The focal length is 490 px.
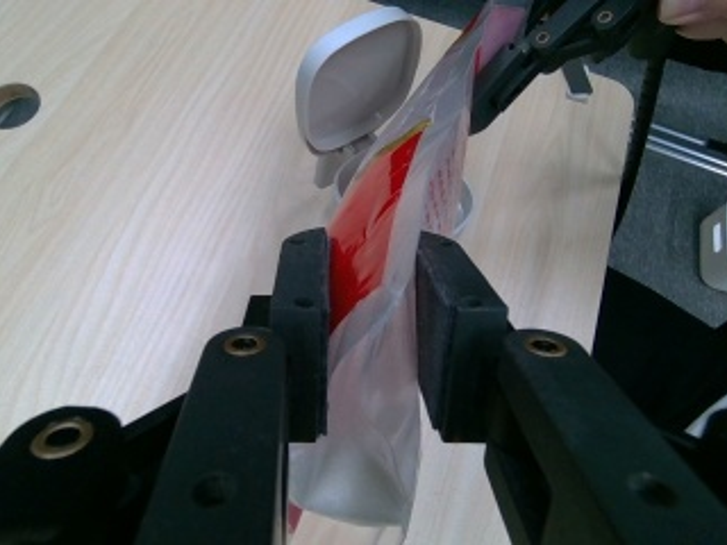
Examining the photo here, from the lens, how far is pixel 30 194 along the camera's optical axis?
373 millimetres

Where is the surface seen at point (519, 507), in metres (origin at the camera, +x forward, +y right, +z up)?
(0.073, 0.023, -0.034)

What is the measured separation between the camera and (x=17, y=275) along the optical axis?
34.8cm

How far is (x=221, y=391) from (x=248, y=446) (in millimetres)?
11

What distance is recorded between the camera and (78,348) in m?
0.334

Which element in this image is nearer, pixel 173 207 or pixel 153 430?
pixel 153 430

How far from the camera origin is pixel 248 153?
1.344 feet

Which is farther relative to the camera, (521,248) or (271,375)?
(521,248)

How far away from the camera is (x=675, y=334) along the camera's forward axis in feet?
1.544

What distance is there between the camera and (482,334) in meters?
0.085

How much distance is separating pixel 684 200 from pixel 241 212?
1.181 metres

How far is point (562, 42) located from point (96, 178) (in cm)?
34.4

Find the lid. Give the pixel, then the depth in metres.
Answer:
[360,76], 0.262 metres

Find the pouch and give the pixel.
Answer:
(375,235)

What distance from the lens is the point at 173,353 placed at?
0.341m

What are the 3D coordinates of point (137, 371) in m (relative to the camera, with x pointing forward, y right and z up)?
(0.333, -0.157, -0.069)

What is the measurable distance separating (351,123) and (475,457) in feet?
0.767

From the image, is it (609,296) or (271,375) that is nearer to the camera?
(271,375)

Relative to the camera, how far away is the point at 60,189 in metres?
0.378
